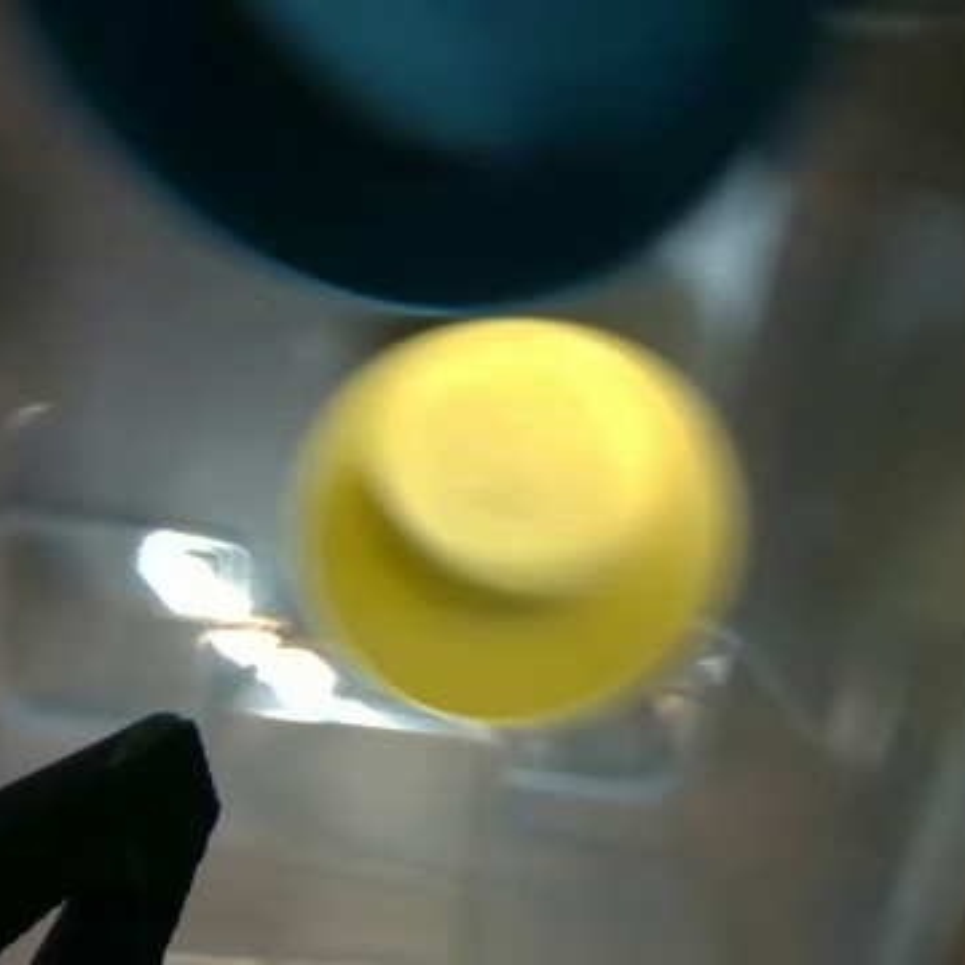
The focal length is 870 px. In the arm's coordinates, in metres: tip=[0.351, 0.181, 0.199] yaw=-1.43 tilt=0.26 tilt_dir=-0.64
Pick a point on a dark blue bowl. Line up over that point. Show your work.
Dark blue bowl: pixel (448, 148)
Spot straight below the gripper: (499, 438)
Offset right in the picture ≈ -0.014 m
Offset up in the picture ≈ 0.089 m
Picture right, in the arm's axes = (cos(yaw), sin(yaw)) = (cos(-1.43), sin(-1.43)) = (0.140, -0.990)
Picture up, in the arm's axes = (-sin(yaw), cos(yaw)) = (0.990, 0.140)
Move = offset right × picture right + offset up × picture up = -0.014 × (0.140, -0.990) + 0.089 × (0.990, 0.140) = (0.086, 0.026) m
Goal = tip + move = (0.351, 0.181) + (0.086, 0.026) = (0.437, 0.207) m
Distance to move = √(0.086² + 0.026²) = 0.090 m
Already lined up (within 0.02 m)? 0.090 ≥ 0.02, so no
